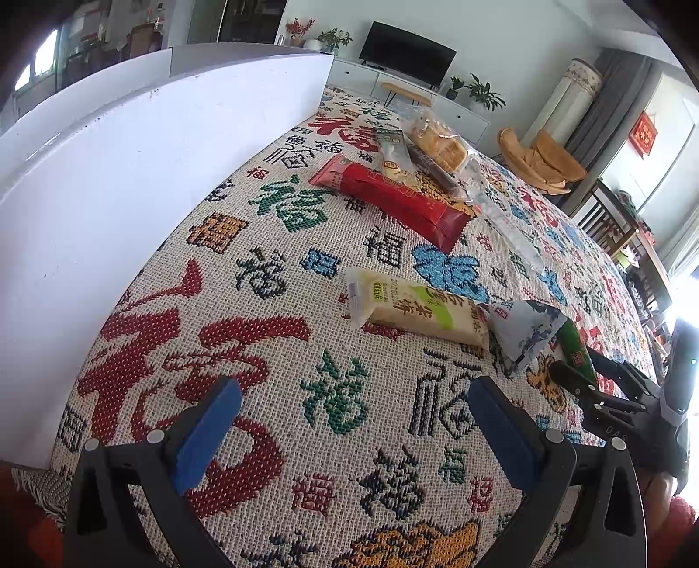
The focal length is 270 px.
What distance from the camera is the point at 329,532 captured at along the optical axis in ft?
0.287

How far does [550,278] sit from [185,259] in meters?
0.377

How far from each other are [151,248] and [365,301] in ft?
0.450

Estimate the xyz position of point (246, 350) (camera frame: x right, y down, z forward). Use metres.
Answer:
(-0.054, 0.025, 0.126)

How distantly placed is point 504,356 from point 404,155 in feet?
0.794

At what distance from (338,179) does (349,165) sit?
0.016 meters

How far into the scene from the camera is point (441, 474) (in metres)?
0.117

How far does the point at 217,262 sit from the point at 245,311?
1.53 inches

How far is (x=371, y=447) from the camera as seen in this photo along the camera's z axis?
0.386 ft

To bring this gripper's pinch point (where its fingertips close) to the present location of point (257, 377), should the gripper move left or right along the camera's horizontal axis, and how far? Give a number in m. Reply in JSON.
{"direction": "left", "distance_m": 0.046}

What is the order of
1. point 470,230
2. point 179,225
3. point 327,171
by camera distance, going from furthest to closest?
point 470,230
point 327,171
point 179,225

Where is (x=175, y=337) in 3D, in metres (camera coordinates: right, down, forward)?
(-0.091, 0.019, 0.116)

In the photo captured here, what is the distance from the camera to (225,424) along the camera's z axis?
3.48 inches

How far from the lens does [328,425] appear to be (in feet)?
0.388

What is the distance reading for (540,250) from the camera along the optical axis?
0.299 meters

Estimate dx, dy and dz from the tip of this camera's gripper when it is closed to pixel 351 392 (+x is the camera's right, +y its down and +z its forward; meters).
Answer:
(-0.001, 0.012, 0.001)

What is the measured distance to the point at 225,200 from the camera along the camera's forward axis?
178 millimetres

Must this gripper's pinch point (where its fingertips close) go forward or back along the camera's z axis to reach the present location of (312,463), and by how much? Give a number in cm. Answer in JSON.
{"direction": "back", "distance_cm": 2.5}

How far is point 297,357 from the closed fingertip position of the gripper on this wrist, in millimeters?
29

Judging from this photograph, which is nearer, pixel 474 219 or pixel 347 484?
pixel 347 484

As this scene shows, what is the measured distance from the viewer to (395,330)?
160mm

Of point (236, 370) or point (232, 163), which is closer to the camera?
point (236, 370)

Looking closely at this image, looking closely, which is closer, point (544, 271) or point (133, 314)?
point (133, 314)

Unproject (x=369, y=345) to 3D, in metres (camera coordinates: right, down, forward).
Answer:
(0.009, 0.025, 0.150)

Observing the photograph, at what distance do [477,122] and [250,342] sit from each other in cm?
288.5

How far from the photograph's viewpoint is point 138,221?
10.7 centimetres

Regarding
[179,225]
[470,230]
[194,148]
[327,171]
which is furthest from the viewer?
[470,230]
